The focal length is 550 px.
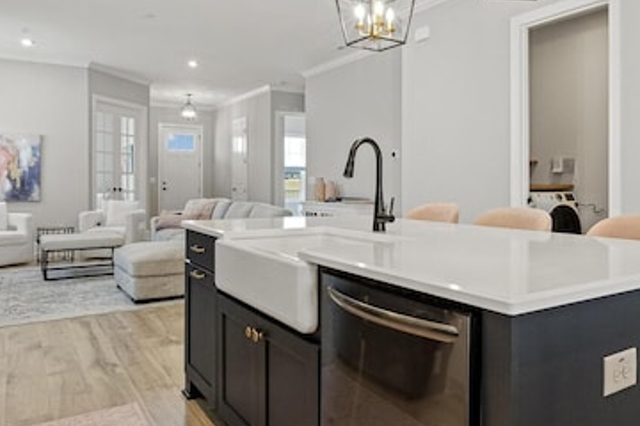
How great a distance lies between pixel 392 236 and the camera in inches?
82.4

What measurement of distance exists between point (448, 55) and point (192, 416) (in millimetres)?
3774

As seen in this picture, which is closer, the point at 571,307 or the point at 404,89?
the point at 571,307

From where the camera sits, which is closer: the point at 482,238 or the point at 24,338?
the point at 482,238

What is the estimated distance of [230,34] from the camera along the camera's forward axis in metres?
6.72

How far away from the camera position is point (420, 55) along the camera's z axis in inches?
213

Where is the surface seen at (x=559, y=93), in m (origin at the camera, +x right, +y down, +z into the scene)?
(2.47, -1.24, 5.41)

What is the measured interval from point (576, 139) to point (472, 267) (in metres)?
4.60

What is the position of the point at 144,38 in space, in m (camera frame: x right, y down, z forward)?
(-2.15, -2.19, 6.98)

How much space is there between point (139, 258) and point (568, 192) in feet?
12.7

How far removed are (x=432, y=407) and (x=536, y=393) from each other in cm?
23

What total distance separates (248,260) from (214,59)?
670cm

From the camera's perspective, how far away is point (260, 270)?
1866 mm

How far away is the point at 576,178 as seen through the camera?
5.32 metres

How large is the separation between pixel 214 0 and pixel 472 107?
109 inches

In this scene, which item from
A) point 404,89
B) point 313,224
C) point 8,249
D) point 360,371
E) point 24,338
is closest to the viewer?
point 360,371

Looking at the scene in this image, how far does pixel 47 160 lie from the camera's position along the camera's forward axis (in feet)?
27.3

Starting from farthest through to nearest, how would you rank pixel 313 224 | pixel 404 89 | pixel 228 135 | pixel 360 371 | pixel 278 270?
pixel 228 135, pixel 404 89, pixel 313 224, pixel 278 270, pixel 360 371

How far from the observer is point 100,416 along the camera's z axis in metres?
2.76

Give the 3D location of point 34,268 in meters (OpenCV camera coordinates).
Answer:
(-3.47, 0.66, 7.26)

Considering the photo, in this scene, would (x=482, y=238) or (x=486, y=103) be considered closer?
(x=482, y=238)

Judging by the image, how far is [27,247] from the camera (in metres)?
7.61

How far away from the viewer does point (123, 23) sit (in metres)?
6.37
